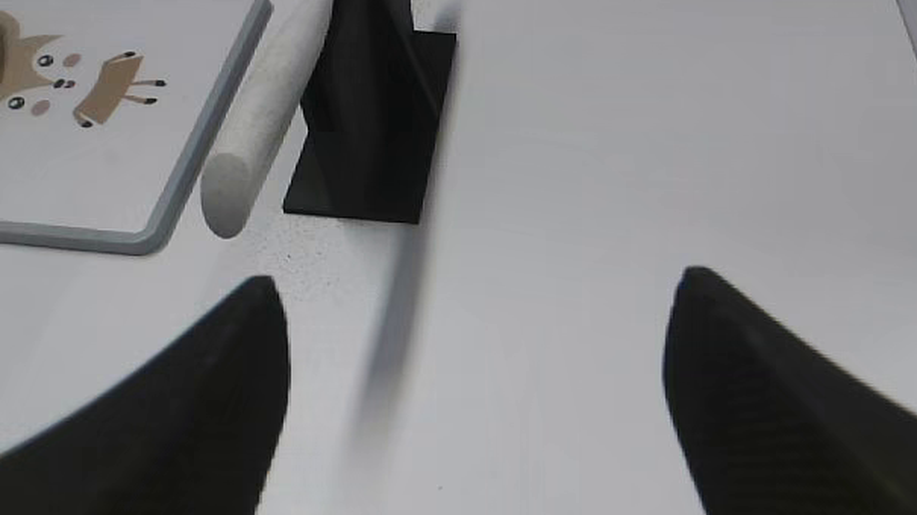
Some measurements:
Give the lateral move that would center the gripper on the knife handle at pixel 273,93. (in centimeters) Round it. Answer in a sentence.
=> In the left-right direction, the knife handle at pixel 273,93 is displaced from the claw by 7 cm left.
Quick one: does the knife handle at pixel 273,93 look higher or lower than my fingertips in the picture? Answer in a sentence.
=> The knife handle at pixel 273,93 is higher in the picture.
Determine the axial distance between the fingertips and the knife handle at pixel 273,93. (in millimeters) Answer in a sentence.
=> The approach-axis offset between the TCP and the knife handle at pixel 273,93 is 166 mm.
